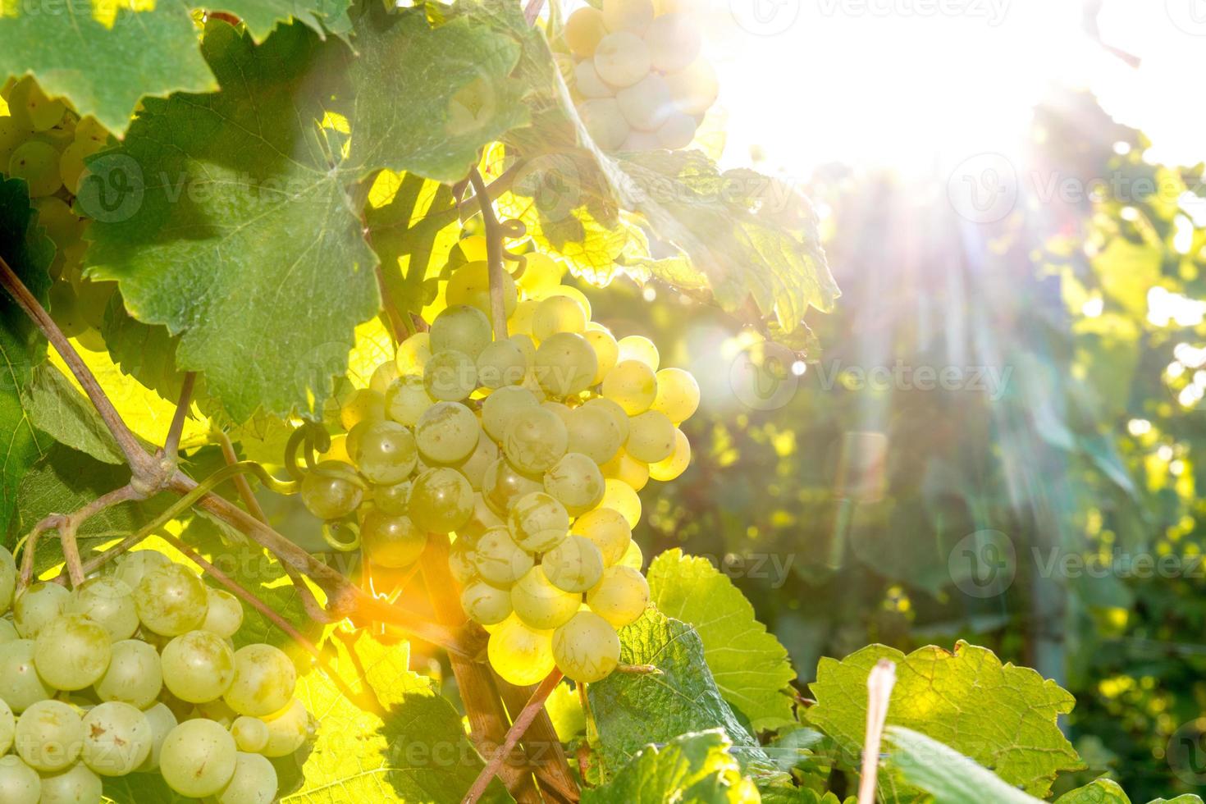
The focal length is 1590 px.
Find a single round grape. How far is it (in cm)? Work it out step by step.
Pixel: (71, 652)
Edge pixels: (38, 670), (107, 633)
Apparent size = √((107 - 38)² + (670 - 633)²) = 78 px
True size ≈ 1.6 cm
Depth = focal length · true size / apparent size = 1590 · 1.6 / 78 = 32.6 cm
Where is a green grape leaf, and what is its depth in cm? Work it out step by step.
Pixel: (238, 225)
Edge pixels: (212, 22), (267, 408)
Apparent size = √((267 - 212)² + (408 - 22)²) = 390 px
True size ≈ 8.8 cm
Depth = focal length · true size / apparent size = 1590 · 8.8 / 390 = 35.9 cm
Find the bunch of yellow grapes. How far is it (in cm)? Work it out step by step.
Pixel: (515, 465)
Edge pixels: (461, 241), (569, 675)
Apparent size = √((569 - 461)² + (675 - 241)²) = 447 px
True size ≈ 10.4 cm
Depth = focal length · true size / apparent size = 1590 · 10.4 / 447 = 37.0 cm
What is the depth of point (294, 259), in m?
0.357
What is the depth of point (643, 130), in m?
0.426
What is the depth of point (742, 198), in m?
0.383
